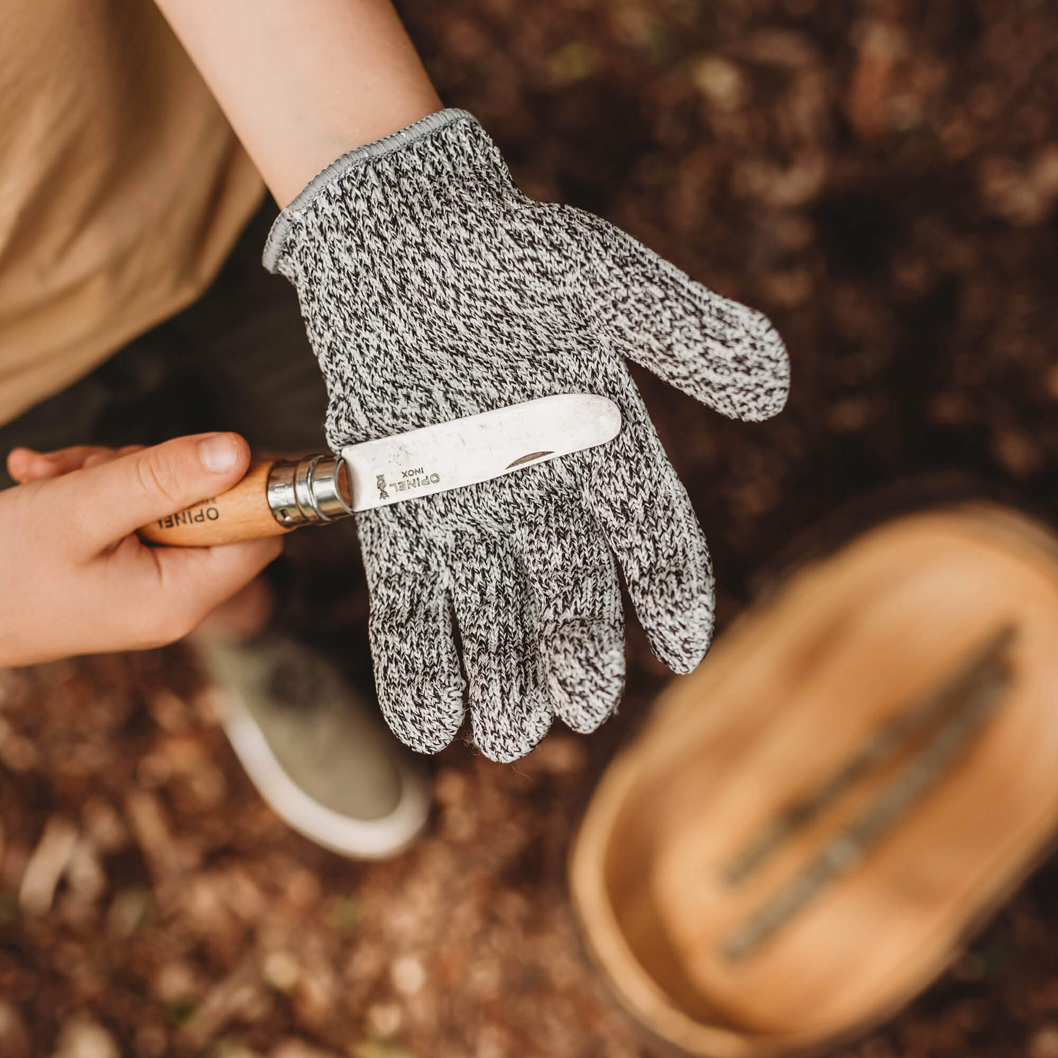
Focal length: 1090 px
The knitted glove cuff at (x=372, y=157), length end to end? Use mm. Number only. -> 66
